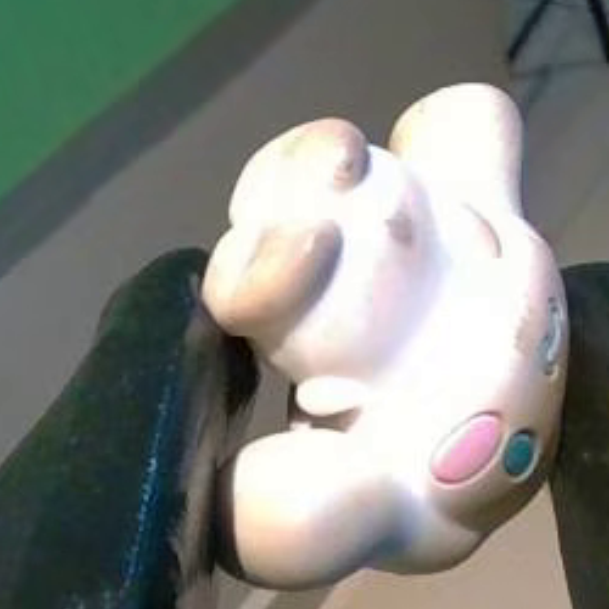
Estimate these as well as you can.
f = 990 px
<question>To pick up the small white figurine at [393, 342], how wide is it across in inches? A rough figure will do.</question>
<answer>approximately 1 inch</answer>
<question>How far away does the small white figurine at [393, 342] sit from the point where this was shot in inches? A rough figure will do.</question>
<answer>approximately 3 inches</answer>
